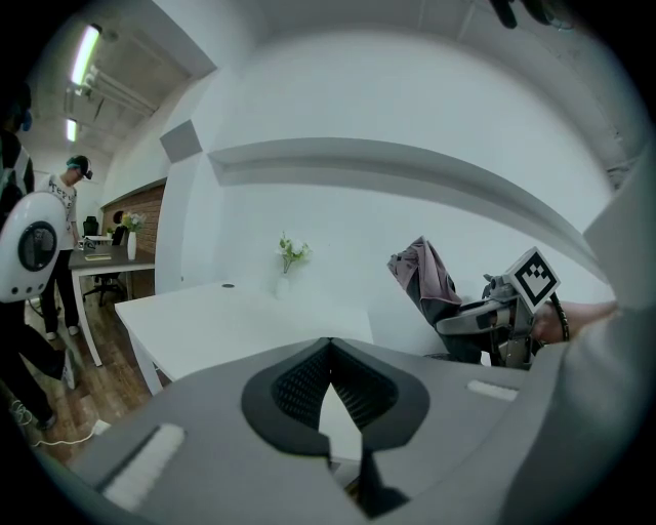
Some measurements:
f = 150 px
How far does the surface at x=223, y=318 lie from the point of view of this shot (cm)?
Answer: It's 42.5 cm away.
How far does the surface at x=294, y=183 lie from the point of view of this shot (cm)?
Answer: It's 72.4 cm away.
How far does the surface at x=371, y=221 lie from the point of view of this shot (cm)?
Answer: It's 66.9 cm away.
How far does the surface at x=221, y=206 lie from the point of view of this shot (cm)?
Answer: It's 81.3 cm away.
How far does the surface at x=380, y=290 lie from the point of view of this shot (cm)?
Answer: It's 67.3 cm away.
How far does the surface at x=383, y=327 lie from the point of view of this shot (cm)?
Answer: It's 67.5 cm away.
